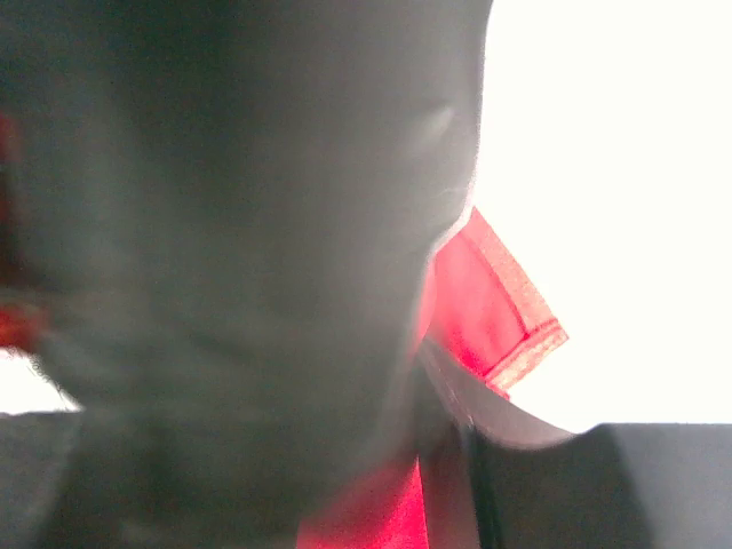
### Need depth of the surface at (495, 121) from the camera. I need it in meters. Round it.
0.13 m

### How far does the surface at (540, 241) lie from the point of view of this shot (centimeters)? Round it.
14 cm

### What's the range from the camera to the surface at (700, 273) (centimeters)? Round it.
13 cm

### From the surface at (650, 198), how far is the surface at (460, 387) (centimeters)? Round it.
9 cm

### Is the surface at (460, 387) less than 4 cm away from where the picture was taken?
No

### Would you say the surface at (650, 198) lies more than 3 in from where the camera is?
Yes

